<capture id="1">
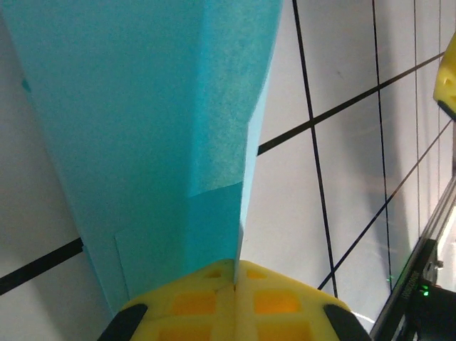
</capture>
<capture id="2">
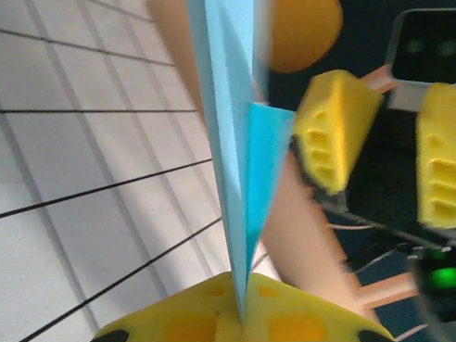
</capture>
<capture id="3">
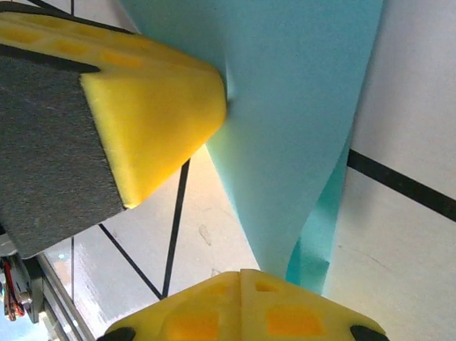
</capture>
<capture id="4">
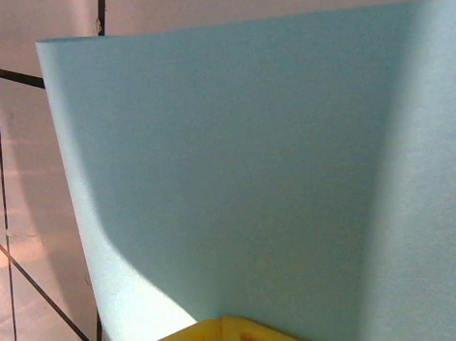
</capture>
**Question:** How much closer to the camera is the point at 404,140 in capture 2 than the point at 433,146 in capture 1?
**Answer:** 14.7 cm.

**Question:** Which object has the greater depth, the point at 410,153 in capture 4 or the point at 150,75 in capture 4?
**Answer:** The point at 150,75 in capture 4.

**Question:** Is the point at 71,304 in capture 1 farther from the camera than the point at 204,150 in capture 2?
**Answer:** No.

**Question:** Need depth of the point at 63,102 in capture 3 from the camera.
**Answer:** Approximately 7.2 cm.

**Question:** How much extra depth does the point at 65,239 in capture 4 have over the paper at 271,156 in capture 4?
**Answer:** Approximately 7.7 cm.

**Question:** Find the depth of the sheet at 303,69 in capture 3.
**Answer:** Approximately 8.1 cm.

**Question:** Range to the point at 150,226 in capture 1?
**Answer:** Approximately 9.3 cm.

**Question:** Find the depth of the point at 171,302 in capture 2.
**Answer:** Approximately 7.5 cm.

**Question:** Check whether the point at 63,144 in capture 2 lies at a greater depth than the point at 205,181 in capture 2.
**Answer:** No.

